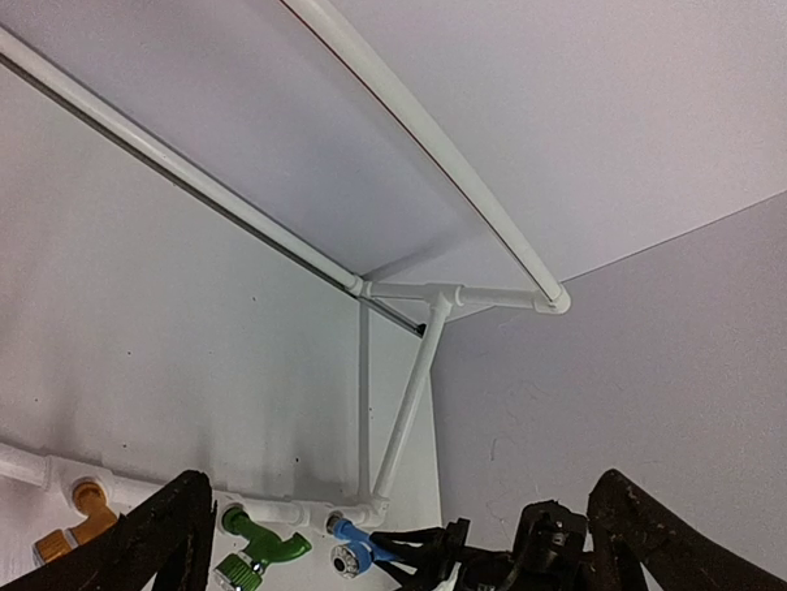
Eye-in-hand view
Using screen coordinates where y increases downward, is the dy needed to move a cursor from the pipe at (515, 241) to the green plastic faucet at (238, 573) positive or negative?
positive

In standard pixel coordinates, does the green plastic faucet at (238, 573) have a larger x-coordinate than the pipe at (515, 241)?
no

If your gaze crosses the photo side to side and lands on the pipe at (515, 241) earlier than the green plastic faucet at (238, 573), which edge is it heading toward, left or right?
left

In standard image coordinates, where y grows downward, which of the green plastic faucet at (238, 573) or the pipe at (515, 241) has the smaller y value?
the pipe

